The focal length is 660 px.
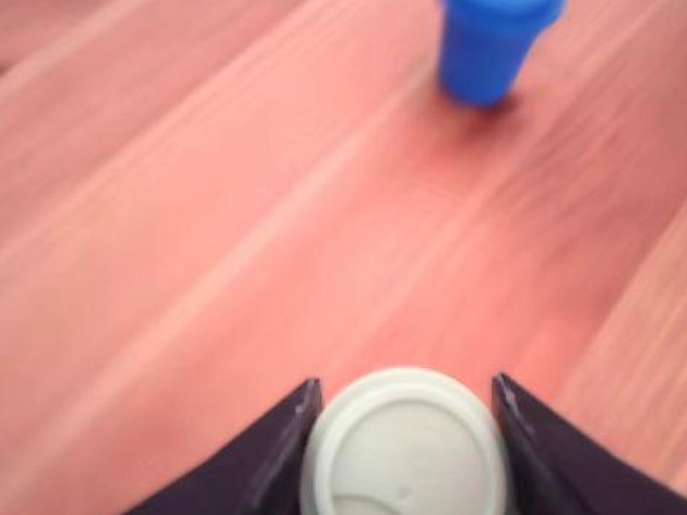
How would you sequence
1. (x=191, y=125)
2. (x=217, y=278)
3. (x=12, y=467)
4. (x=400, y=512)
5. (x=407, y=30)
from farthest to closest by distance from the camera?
(x=407, y=30) > (x=191, y=125) > (x=217, y=278) > (x=12, y=467) > (x=400, y=512)

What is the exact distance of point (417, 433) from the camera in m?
0.11

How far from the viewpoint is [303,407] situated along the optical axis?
113 mm

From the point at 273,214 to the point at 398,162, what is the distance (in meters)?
0.04

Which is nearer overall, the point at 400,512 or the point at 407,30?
the point at 400,512

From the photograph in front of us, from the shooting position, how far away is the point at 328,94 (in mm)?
211

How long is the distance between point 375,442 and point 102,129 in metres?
0.14

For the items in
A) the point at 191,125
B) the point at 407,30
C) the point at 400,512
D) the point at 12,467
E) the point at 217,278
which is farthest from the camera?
the point at 407,30

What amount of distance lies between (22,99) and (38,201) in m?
0.04

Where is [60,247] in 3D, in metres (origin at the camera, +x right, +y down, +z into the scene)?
(-0.076, -0.003, 0.184)

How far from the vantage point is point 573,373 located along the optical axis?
0.565 feet

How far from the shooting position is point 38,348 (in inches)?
6.76

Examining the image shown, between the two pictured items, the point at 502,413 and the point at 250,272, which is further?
the point at 250,272

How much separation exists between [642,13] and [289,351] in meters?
0.17

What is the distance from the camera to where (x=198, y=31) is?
0.725ft

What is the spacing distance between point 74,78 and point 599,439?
0.607ft

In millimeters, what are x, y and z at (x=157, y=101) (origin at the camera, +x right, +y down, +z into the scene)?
(-57, -48, 208)

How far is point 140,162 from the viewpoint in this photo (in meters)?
0.20

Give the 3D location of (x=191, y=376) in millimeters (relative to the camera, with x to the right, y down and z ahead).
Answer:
(-38, 30, 169)

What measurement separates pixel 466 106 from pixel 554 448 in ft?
0.46

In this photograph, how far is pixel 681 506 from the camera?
0.08 m

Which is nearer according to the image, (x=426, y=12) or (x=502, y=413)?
(x=502, y=413)

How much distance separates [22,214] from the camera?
188 mm
